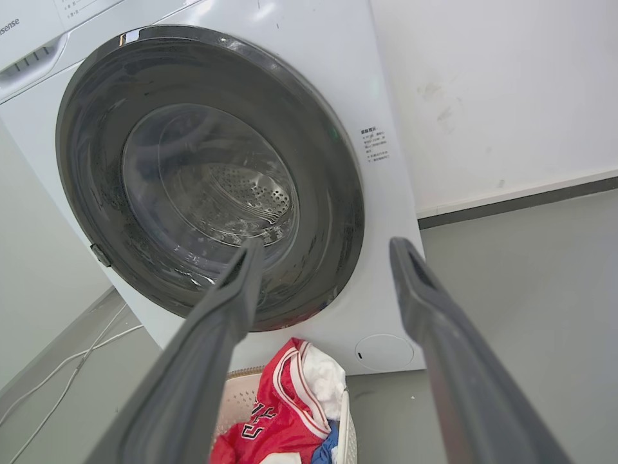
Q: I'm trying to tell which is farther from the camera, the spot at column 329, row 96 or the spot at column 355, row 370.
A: That's the spot at column 355, row 370.
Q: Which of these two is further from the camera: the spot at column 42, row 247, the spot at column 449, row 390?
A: It's the spot at column 42, row 247.
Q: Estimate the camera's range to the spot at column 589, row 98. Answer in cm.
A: Estimated at 82.1 cm.
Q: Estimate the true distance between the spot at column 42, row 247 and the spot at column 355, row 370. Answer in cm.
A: That's roughly 122.9 cm.
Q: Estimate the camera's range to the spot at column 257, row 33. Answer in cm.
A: Roughly 38.1 cm.
